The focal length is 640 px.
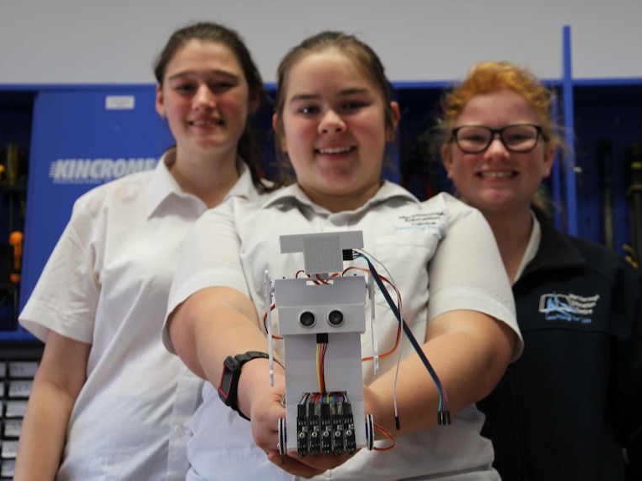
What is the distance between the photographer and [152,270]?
1507 mm

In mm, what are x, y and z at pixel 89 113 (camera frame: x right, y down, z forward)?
(-894, -491, 2503)

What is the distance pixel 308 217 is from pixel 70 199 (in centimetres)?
147

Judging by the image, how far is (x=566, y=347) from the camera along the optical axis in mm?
1538

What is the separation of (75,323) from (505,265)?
1097 mm

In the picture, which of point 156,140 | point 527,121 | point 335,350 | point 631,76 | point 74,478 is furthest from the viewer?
point 631,76

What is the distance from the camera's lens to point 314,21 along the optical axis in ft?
11.5

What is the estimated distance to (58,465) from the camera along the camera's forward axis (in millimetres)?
1459

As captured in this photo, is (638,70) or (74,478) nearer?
(74,478)

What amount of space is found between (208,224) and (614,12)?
307 cm

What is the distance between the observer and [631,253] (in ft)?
8.19

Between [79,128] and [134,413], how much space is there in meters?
1.42

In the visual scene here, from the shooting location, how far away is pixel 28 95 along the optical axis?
2.64 metres

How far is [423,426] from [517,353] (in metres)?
0.28

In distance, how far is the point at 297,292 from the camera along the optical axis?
75 cm

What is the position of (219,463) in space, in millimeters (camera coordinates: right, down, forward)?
(-159, 350, 1017)

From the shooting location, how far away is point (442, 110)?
223 centimetres

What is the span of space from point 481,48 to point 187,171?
2236 millimetres

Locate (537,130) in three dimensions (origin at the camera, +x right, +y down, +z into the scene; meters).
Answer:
(0.58, -0.29, 1.72)

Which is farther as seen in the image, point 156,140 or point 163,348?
point 156,140

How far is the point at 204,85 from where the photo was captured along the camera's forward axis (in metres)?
1.66

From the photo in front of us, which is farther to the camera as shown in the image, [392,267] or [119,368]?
[119,368]

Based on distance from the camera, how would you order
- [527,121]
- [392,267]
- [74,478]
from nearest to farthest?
1. [392,267]
2. [74,478]
3. [527,121]
